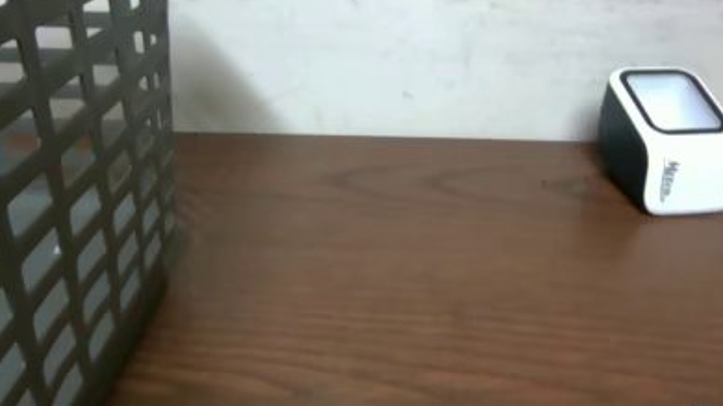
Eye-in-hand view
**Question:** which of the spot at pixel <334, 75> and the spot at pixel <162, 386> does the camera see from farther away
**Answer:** The spot at pixel <334, 75>.

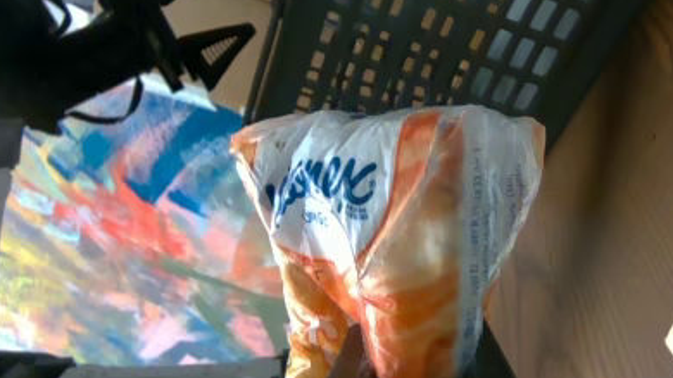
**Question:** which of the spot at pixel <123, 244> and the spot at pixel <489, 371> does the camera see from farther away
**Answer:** The spot at pixel <123, 244>.

